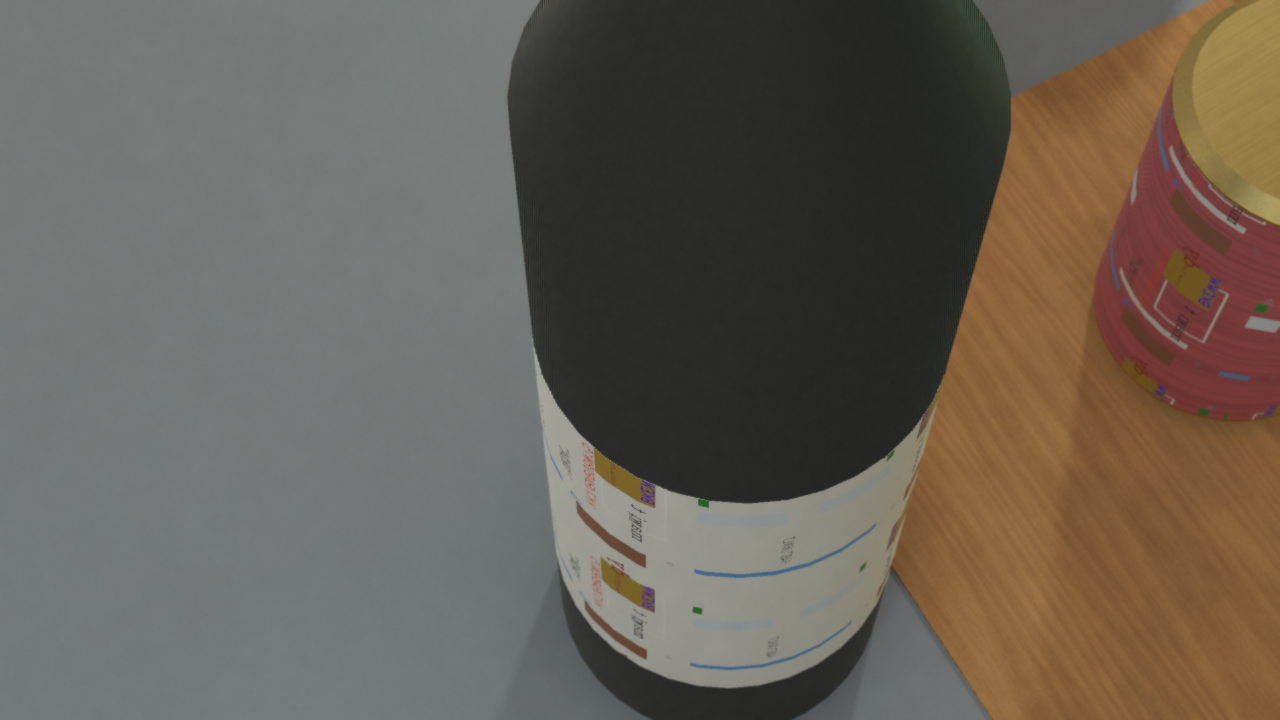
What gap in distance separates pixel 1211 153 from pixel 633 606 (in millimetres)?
179

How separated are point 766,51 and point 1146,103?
0.356m

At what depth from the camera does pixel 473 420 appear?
584mm

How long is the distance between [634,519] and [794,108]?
5.37 inches

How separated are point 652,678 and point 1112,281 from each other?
6.94 inches

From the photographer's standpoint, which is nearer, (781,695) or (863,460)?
(863,460)

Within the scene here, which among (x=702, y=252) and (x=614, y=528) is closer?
(x=702, y=252)

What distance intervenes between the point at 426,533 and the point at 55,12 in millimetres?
222

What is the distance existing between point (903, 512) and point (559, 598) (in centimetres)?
12.7

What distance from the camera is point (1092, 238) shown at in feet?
2.002

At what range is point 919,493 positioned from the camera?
572mm

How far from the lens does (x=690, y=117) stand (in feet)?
1.036

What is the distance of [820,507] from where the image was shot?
1.347ft

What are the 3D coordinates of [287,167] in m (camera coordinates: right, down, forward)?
(-0.109, -0.059, 0.625)

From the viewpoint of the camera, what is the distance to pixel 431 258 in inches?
23.99

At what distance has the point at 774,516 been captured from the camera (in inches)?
16.10

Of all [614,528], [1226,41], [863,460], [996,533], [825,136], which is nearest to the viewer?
[825,136]

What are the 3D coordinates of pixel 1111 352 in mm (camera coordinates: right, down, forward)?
(137, -2, 586)

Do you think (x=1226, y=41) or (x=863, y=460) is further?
(x=1226, y=41)

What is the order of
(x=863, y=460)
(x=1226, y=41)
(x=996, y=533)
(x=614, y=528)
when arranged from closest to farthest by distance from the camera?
1. (x=863, y=460)
2. (x=614, y=528)
3. (x=1226, y=41)
4. (x=996, y=533)

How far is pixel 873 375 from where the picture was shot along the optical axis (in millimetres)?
365

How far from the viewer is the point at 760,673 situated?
19.54 inches

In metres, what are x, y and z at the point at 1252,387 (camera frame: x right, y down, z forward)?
(0.169, 0.008, 0.558)
